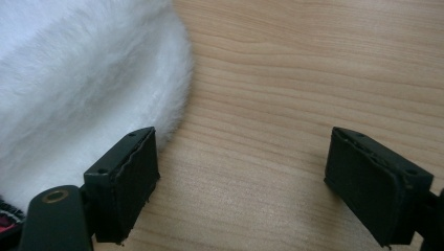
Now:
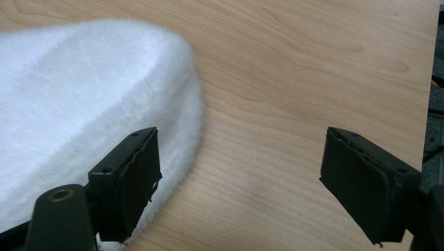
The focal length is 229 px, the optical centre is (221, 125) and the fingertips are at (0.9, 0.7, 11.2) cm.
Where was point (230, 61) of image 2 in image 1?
[218, 8]
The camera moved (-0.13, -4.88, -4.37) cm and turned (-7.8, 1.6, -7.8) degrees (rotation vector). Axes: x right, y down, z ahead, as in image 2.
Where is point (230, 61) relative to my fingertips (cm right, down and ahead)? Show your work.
In image 1: (218, 8)
Lens distortion: small
With the camera's turn undone = (218, 8) rotated by (7.8, -1.6, 7.8) degrees = (231, -34)
Disparity in y = -34 - 61 = -95 px
Pixels from centre = -34 - 125 = -159 px
Depth = (focal length * move down - pixels from centre * move ahead) / disparity = (229 * (-4.88) - (-159) * (-4.37)) / (-95) = (-1117.52 - 694.83) / (-95) = -1812.35 / (-95) = 19.1 cm
Right of the camera = (x - centre x) * depth / focal length = (230 - 221) * 19.1 / 229 = 0.8 cm
Down from the camera = (y - centre y) * depth / focal length = (61 - 125) * 19.1 / 229 = -5.3 cm
Offset = (right, down, depth) - fingertips = (0.8, -5.3, 19.1) - (0.9, 0.7, 11.2) = (-0.1, -6.0, 7.9) cm
Would closing now pinch that exact spot? no
